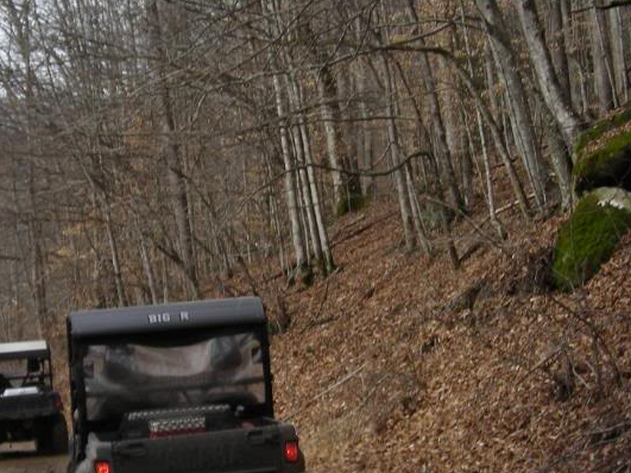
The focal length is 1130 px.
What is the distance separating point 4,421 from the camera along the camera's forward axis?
20.4 meters

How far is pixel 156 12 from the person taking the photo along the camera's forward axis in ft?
60.4

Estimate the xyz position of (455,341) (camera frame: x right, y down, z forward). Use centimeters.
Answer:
(185, 140, 1506)

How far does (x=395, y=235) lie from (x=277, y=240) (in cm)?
614

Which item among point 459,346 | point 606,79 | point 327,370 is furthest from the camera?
point 606,79

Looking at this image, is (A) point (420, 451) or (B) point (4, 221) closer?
(A) point (420, 451)

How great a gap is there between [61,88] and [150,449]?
64.0 ft

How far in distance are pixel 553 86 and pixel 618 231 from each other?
244 centimetres

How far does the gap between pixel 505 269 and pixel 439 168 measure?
578 centimetres

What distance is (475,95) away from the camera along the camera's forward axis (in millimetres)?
16665

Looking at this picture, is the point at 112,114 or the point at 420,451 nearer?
the point at 420,451

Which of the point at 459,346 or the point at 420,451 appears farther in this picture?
the point at 459,346

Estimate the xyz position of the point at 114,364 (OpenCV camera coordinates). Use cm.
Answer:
(-172, 110, 955)

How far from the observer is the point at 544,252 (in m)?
14.5

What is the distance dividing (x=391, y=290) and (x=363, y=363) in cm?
351

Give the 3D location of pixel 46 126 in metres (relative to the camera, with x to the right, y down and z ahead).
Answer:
(-5.94, -2.44, 24.66)

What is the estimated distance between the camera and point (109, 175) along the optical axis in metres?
26.0

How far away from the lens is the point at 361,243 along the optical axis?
25998mm

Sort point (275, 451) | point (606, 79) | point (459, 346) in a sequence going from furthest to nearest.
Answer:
point (606, 79)
point (459, 346)
point (275, 451)

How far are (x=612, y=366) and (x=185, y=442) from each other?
3.75 metres

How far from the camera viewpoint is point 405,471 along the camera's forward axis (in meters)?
11.8

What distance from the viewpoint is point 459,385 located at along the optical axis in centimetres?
1349

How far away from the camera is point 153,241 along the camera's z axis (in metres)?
24.5
